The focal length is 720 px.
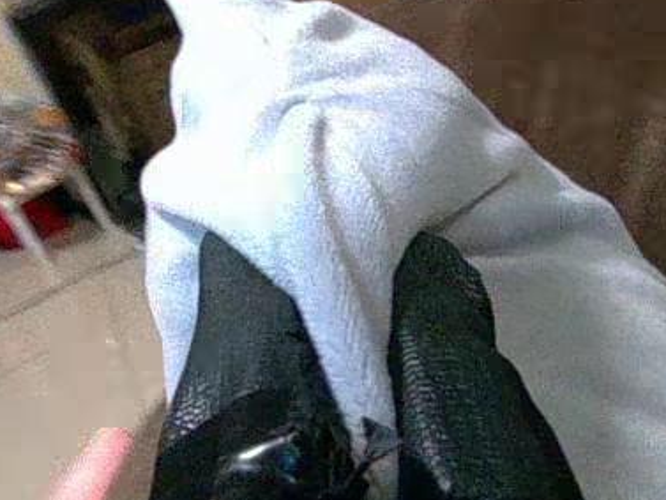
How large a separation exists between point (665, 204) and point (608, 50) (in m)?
0.120

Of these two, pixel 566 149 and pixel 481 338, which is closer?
pixel 481 338

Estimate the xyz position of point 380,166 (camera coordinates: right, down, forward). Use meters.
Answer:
(0.005, -0.010, 0.083)

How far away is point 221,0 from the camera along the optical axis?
5.18 inches

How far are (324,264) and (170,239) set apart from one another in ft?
0.142

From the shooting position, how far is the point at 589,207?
0.128 metres

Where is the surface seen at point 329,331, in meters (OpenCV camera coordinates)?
(0.000, 0.007, 0.065)

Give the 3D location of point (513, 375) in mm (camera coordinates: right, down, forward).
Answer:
(16, 11, 68)

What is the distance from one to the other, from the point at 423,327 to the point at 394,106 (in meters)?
0.043

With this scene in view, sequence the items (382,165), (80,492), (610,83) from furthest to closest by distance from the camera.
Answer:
(80,492), (610,83), (382,165)

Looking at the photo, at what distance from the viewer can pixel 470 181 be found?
0.105 m

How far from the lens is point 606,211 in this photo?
13.2 centimetres

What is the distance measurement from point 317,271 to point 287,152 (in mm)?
17

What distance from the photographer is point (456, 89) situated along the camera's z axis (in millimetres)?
122

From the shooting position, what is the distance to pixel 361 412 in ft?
0.209

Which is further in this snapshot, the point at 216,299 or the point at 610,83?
the point at 610,83

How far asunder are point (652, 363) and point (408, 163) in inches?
1.94

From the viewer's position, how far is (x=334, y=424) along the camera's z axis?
0.199 ft

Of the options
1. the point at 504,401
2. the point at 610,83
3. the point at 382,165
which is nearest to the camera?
the point at 504,401

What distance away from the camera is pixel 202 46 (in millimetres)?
125

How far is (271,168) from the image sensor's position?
7.8 centimetres
